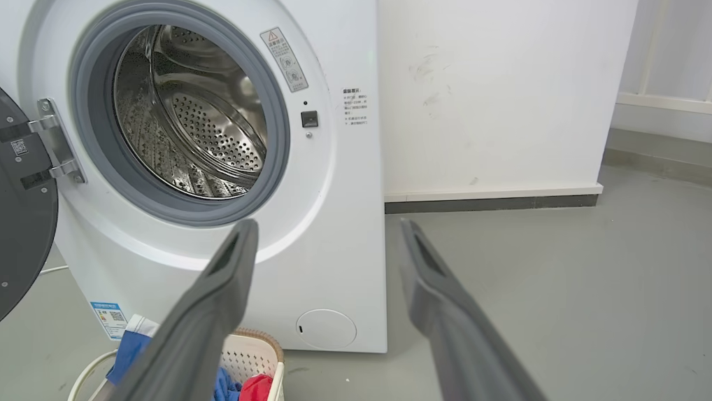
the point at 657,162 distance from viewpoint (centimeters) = 133
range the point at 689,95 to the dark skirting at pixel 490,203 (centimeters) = 97
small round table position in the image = Not in the image
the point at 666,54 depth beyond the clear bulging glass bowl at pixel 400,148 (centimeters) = No clear bulging glass bowl visible
